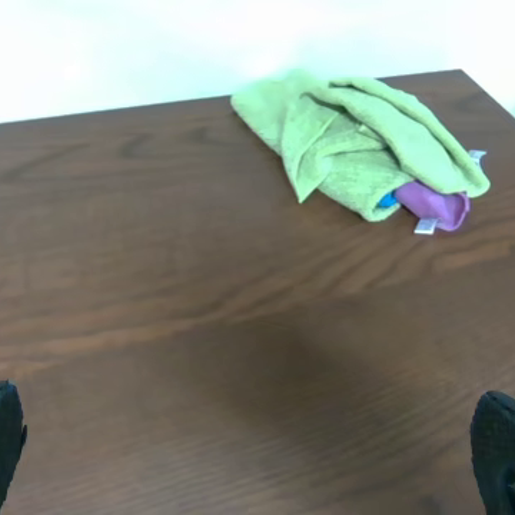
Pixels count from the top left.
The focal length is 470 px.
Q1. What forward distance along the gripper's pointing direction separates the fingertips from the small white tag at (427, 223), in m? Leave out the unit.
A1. 0.393

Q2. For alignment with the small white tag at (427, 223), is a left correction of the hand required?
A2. no

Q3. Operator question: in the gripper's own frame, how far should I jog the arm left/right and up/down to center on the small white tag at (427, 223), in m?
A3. right: 0.193; down: 0.103

